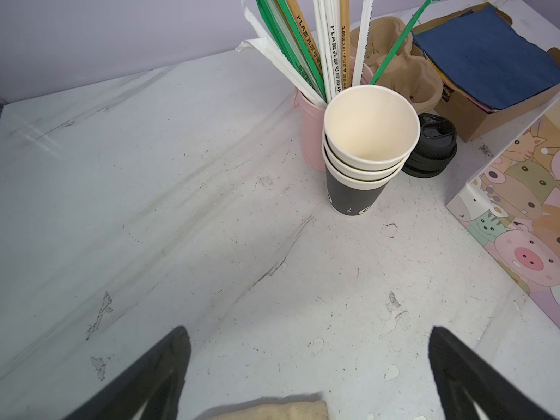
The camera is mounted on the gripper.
Input: What distance is the cartoon-print paper gift bag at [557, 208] from the robot's fingertips, in cm? Leave out the unit.
Output: 25.6
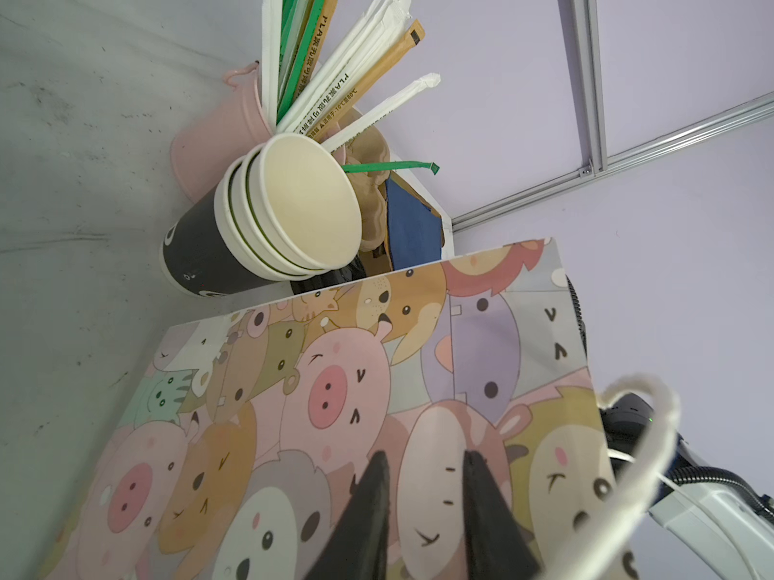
Input: What distance is the pink cup from the robot's fingertips, in cm? Leave out the unit.
Output: 27.6
